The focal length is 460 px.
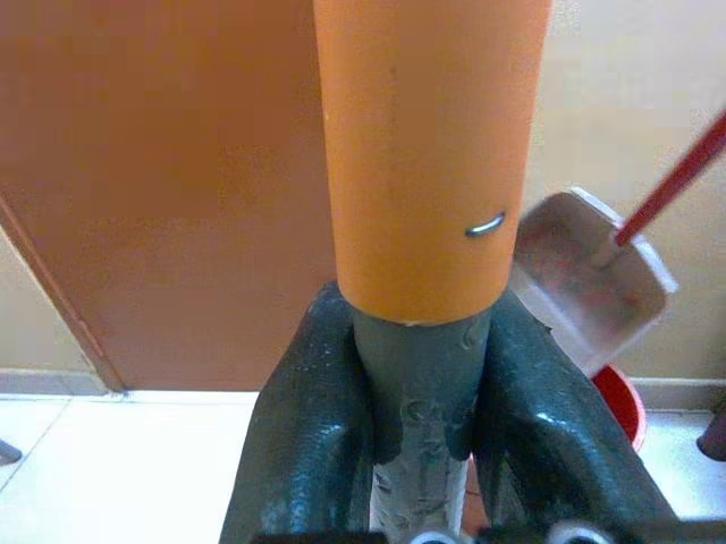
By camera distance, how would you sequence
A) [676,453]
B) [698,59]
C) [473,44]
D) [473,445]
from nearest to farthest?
1. [473,44]
2. [473,445]
3. [698,59]
4. [676,453]

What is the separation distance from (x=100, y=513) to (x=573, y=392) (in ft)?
3.454

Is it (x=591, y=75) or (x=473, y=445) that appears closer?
(x=473, y=445)

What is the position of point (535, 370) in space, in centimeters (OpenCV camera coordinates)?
(2.2, 1.3, 6.3)

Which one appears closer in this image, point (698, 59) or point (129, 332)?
point (698, 59)

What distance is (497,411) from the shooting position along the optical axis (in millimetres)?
64

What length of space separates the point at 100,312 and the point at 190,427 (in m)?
0.304

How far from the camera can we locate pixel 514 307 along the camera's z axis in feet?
0.240

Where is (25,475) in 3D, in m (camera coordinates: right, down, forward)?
(-0.700, 0.414, 0.936)

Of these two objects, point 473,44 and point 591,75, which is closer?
point 473,44

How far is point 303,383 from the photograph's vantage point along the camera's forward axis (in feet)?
0.206

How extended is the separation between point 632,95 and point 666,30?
0.078m

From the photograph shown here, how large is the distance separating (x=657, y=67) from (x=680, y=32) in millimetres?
41

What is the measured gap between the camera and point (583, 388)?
2.47 inches

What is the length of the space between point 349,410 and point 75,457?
1148 millimetres

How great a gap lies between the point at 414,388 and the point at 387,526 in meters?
0.040

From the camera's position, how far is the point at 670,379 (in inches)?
36.09

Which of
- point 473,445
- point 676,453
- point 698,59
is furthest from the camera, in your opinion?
point 676,453

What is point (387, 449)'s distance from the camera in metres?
0.076

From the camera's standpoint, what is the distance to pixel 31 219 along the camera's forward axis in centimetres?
82.7

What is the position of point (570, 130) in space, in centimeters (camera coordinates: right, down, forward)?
(27.3, -19.3, 64.0)

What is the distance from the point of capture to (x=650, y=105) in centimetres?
61.3

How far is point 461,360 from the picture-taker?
0.065m
